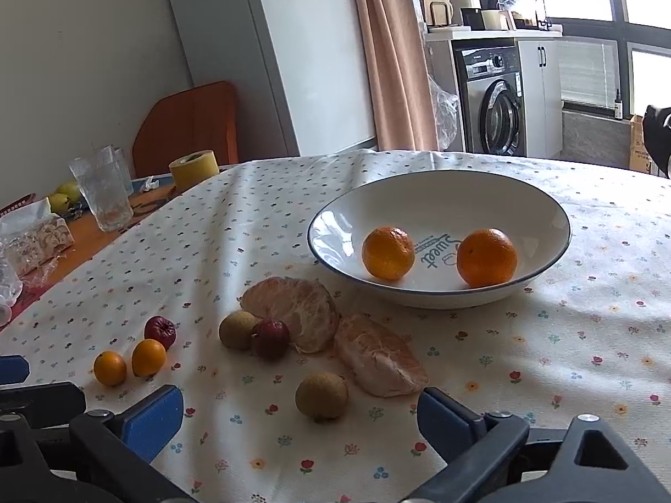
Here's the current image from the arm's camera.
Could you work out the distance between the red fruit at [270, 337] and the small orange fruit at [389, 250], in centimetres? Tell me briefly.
Close to 10.4 centimetres.
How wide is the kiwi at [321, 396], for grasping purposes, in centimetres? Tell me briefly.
Best guess: 2.8 centimetres.
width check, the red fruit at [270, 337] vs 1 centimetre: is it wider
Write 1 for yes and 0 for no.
1
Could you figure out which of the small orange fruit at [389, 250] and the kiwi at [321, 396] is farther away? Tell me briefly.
Probably the small orange fruit.
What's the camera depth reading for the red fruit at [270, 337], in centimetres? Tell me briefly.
The depth is 25.7 centimetres.
